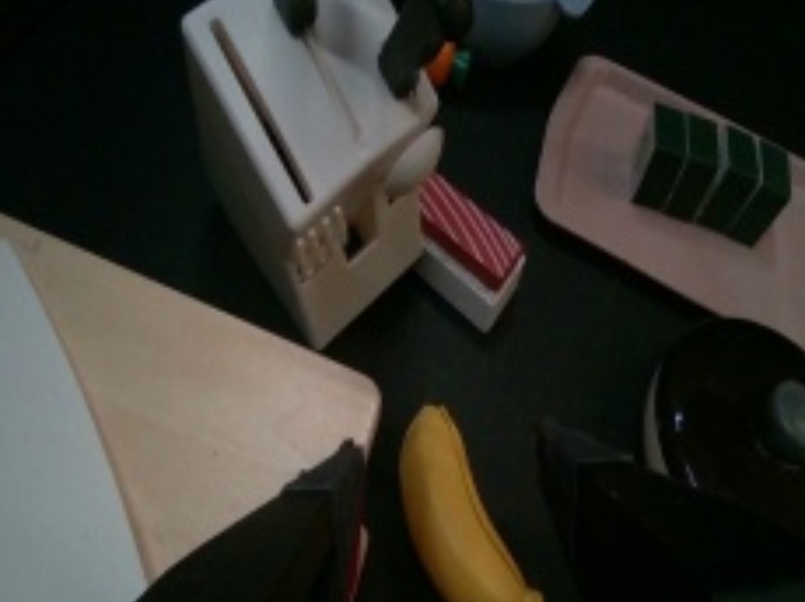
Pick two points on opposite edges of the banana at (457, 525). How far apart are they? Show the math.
Actual size ≈ 3.4 cm
Opposite edges: (414, 548), (486, 511)
Size in the image = √((486 − 414)² + (548 − 511)²) = 81 px
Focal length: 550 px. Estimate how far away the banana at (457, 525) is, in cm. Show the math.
Depth = focal length × actual size ÷ size in the image = 550 × 3.4 ÷ 81 = 23.1 cm
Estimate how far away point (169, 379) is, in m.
0.15
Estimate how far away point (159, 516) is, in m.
0.14
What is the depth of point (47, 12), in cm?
37.2
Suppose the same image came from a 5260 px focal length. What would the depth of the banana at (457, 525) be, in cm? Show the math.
Depth = focal length × actual size ÷ size in the image = 5260 × 3.4 ÷ 81 = 220.8 cm
